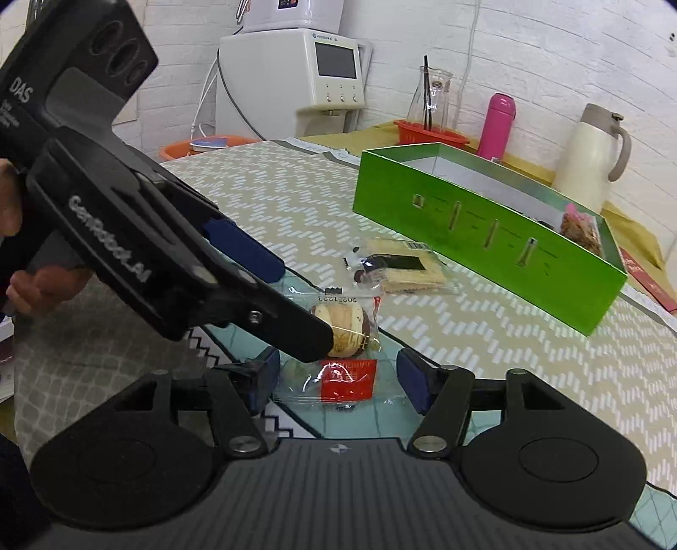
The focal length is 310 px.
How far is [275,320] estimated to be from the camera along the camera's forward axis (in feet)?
0.338

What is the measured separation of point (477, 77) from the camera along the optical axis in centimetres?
62.5

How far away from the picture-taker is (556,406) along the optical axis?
0.064m

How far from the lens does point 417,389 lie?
0.106 meters

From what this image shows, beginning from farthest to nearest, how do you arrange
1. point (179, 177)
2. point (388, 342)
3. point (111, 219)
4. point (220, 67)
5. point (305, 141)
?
point (220, 67)
point (305, 141)
point (179, 177)
point (388, 342)
point (111, 219)

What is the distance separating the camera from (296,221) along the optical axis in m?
0.306

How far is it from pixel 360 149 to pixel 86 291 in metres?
0.549

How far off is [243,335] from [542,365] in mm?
205

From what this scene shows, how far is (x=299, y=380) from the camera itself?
145mm

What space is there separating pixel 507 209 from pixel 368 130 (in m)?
0.685

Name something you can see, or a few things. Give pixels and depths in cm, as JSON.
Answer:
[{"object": "green box", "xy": [486, 236], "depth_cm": 25.3}, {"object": "wrapped pastry", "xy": [342, 334], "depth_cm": 14.7}]

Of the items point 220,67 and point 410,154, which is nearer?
point 410,154

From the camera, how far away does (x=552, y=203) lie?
36.1 centimetres

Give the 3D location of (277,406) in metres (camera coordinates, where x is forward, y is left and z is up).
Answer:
(0.144, 0.030, -0.065)

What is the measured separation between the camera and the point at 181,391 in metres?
0.075

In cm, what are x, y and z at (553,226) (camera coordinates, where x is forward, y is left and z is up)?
(37.1, -30.5, 6.9)

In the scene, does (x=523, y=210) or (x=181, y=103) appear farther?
(x=181, y=103)

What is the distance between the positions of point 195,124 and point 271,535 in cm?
120.4
